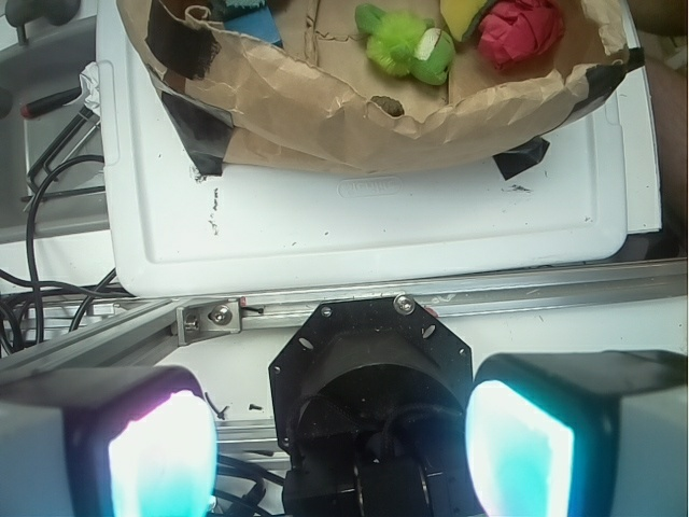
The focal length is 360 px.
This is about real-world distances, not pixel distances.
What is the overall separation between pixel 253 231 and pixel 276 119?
0.132 meters

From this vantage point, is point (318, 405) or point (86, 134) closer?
point (318, 405)

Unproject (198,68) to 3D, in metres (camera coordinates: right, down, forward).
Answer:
(-0.058, -0.088, 0.156)

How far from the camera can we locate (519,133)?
17.0 cm

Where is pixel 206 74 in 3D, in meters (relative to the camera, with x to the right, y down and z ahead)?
(-0.056, -0.086, 0.159)

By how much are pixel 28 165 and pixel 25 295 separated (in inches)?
6.52

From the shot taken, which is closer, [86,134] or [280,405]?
[280,405]

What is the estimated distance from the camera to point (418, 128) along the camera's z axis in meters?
0.150

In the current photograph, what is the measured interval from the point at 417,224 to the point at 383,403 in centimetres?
14.1

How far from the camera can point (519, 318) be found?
0.284 metres

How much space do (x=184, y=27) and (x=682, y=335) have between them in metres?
0.427

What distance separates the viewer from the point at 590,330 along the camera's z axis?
0.924 feet

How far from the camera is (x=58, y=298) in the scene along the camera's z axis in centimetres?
31.5

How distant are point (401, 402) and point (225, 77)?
0.634ft

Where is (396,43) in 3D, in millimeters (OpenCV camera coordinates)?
(48, -153, 240)

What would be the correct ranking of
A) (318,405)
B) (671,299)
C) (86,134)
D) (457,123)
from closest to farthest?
1. (457,123)
2. (318,405)
3. (671,299)
4. (86,134)

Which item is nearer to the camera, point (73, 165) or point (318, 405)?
point (318, 405)

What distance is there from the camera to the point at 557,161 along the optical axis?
0.275 metres

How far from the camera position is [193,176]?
0.941ft

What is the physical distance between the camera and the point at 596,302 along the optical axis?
0.903 feet

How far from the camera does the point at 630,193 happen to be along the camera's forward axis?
0.276 meters

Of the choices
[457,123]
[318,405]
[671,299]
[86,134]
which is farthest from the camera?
[86,134]

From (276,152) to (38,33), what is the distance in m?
0.318
